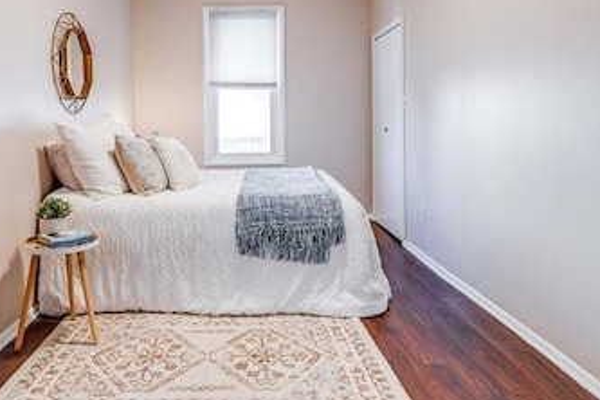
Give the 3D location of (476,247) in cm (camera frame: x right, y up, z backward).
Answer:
(100, -25, -287)

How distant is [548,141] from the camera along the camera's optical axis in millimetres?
2161

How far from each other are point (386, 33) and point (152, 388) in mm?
3592

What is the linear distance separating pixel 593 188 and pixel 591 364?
2.23 feet

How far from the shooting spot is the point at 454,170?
10.2 feet

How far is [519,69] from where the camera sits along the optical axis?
2.32 metres

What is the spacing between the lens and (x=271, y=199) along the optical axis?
2.62m

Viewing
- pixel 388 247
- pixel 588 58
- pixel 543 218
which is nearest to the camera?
pixel 588 58

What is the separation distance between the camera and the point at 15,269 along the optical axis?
2.29m

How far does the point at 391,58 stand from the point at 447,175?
4.87 feet

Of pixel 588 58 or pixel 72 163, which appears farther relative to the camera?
pixel 72 163

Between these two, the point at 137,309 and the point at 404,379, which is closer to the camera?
the point at 404,379

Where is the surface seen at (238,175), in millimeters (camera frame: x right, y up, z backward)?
(-475, 202, -3474)

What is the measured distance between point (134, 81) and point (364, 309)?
335 cm

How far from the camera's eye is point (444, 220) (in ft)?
10.8

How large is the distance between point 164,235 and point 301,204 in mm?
757

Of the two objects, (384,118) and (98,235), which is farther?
(384,118)

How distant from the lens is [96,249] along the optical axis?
2464 millimetres

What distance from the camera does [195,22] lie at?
180 inches

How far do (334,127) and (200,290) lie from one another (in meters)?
2.86

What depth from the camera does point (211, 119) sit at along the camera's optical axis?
4.81 m

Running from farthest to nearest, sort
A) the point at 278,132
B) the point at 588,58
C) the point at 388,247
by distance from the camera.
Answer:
the point at 278,132, the point at 388,247, the point at 588,58

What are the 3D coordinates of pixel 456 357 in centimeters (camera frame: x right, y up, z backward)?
(67, -67, -226)
